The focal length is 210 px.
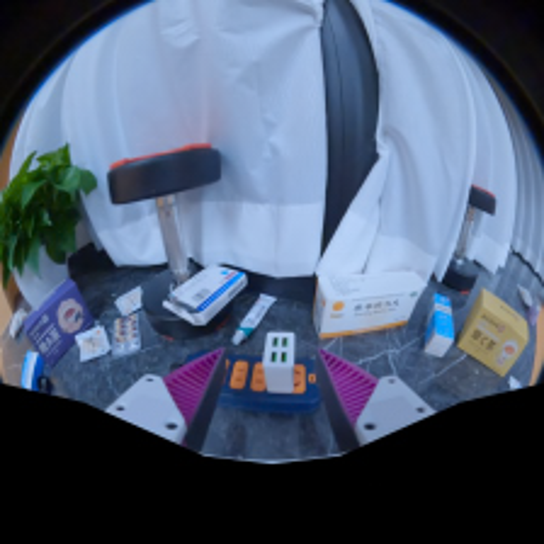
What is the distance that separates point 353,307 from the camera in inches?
10.89

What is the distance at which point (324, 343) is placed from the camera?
29.8 cm

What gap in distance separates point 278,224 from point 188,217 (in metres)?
0.169

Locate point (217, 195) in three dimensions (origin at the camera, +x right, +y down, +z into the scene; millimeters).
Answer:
(-89, -123, 323)

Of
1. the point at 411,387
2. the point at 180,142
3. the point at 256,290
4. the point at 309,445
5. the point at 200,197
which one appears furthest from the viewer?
the point at 256,290

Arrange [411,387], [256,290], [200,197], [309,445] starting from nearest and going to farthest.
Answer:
1. [309,445]
2. [411,387]
3. [200,197]
4. [256,290]

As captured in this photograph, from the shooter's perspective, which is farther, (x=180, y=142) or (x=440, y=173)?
(x=180, y=142)

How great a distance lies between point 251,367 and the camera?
22.9 cm

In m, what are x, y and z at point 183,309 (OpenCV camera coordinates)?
(-0.114, 0.049, 0.254)

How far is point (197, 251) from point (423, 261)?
15.75 inches

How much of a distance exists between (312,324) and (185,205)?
0.295 m

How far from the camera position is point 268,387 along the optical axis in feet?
0.638

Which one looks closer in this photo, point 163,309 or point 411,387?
point 411,387

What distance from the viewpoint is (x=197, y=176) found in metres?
0.213

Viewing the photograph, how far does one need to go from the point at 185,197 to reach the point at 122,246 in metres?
0.191

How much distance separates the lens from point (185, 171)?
19.8 cm

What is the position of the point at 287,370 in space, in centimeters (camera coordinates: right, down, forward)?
(1.4, 8.8, 17.5)

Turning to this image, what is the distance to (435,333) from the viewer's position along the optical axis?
0.780 ft

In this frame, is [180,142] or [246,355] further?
[180,142]

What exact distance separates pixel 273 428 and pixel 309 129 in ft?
1.175

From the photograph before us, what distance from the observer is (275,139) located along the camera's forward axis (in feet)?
0.786

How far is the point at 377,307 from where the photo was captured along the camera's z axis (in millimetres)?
282
